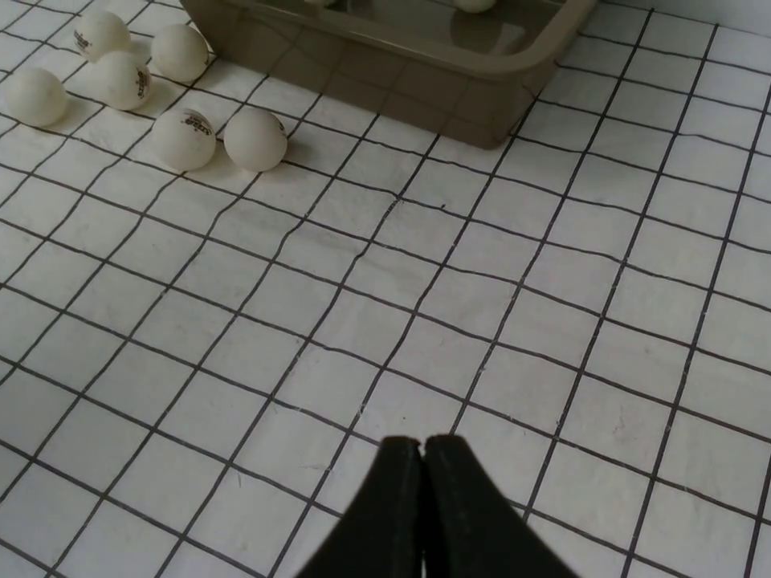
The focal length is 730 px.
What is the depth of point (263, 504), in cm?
36.1
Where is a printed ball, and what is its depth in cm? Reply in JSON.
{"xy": [33, 91], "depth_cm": 53.0}
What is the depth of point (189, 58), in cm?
53.7
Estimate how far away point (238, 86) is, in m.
0.551
